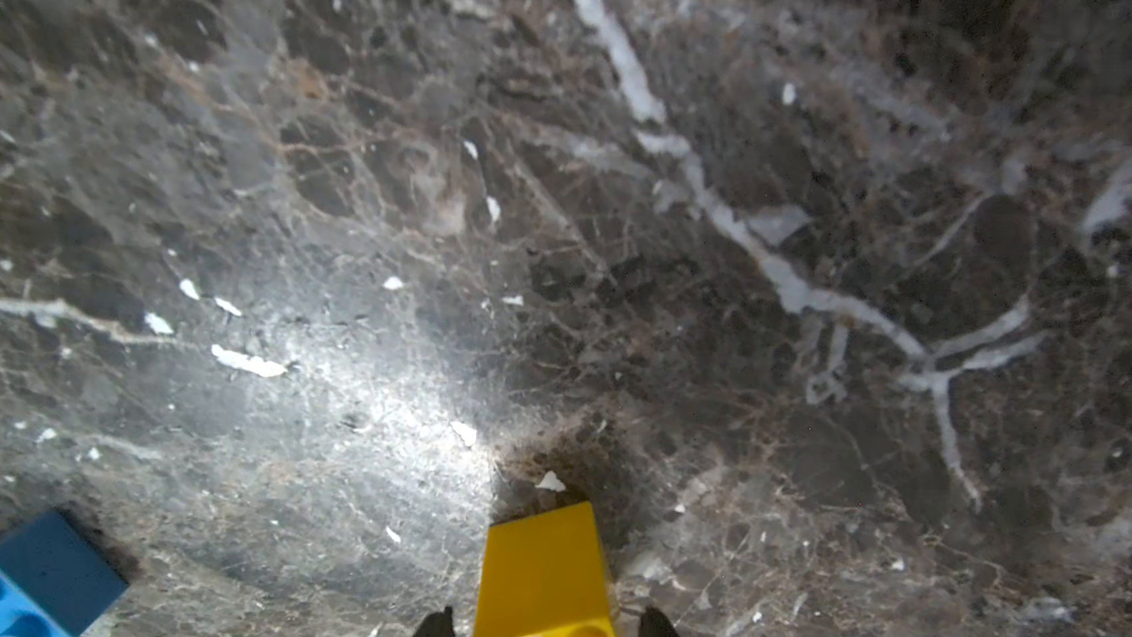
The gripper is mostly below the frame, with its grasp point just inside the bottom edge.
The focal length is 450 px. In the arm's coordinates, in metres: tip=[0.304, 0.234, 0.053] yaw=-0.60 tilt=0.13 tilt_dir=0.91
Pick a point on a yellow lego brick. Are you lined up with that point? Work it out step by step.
Yellow lego brick: pixel (551, 631)
Spot straight below the gripper: (539, 602)
Error right in the image ≈ 0.003 m
Error up in the image ≈ -0.002 m
Image right, in the arm's axes = (cos(yaw), sin(yaw)) = (cos(-0.60), sin(-0.60)) = (0.825, -0.565)
Image up, in the arm's axes = (-sin(yaw), cos(yaw)) = (0.565, 0.825)
Move = error right × image right + error up × image up = 0.003 × (0.825, -0.565) + (-0.002) × (0.565, 0.825) = (0.001, -0.003) m
Goal = tip + move = (0.304, 0.234) + (0.001, -0.003) = (0.305, 0.231) m
Length of the move = √(0.001² + (-0.003)²) = 0.003 m
Lined up (within 0.02 m)? 0.003 < 0.02, so yes
